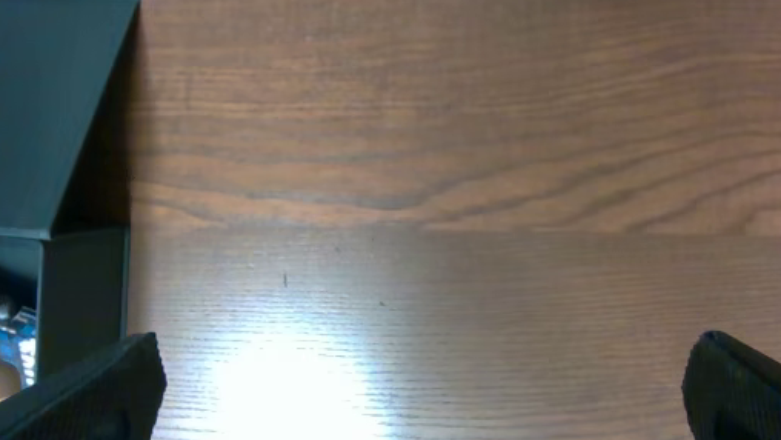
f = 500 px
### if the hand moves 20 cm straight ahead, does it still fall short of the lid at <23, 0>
yep

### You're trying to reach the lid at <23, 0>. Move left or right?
left

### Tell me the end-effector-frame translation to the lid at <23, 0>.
left: 27.7 cm, up: 4.9 cm, forward: 31.5 cm

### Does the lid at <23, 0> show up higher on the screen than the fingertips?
yep

